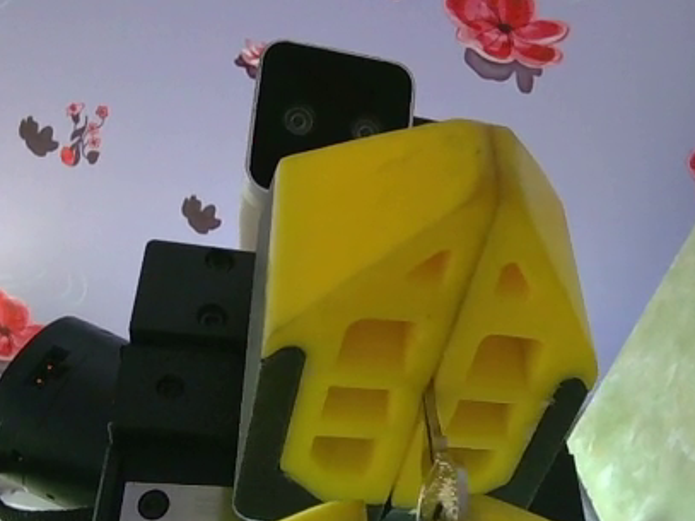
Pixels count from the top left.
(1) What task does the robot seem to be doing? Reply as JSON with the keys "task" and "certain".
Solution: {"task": "holding or handling a small, thin metal object between the gripper fingers", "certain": false}
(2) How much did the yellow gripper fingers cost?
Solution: The photo can't show what the yellow fingers cost.
(3) How distant is pixel x=511, y=429 from pixel x=361, y=424? I need it in mm. Answer in a sentence.
Solution: The vector from pixel x=361, y=424 to pixel x=511, y=429 has a length of 24 mm.
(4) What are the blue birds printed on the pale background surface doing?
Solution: The pale background surface is printed with red and pink flowers and dark shapes, not blue birds.
